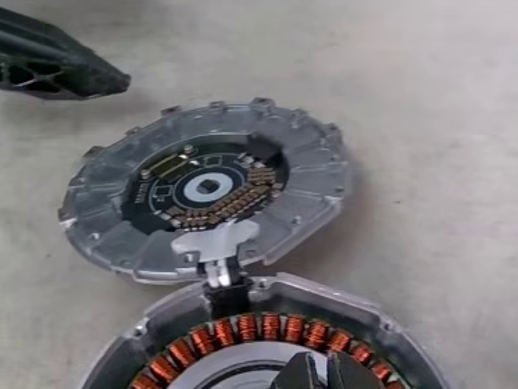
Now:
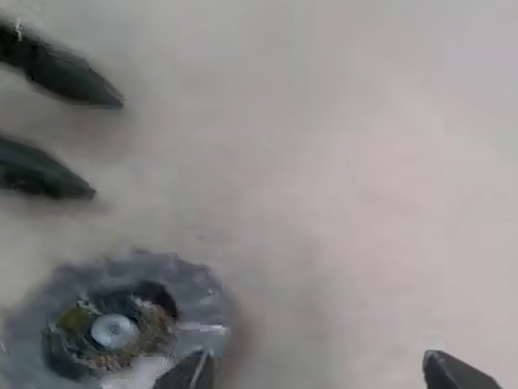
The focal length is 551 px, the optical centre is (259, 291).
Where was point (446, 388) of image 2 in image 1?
on the gripper
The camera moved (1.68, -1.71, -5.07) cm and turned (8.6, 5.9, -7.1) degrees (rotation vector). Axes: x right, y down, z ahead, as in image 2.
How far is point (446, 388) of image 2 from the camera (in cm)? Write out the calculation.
In image 1: it moves with the camera, so can't triangulate
Depth ≈ 9.0 cm
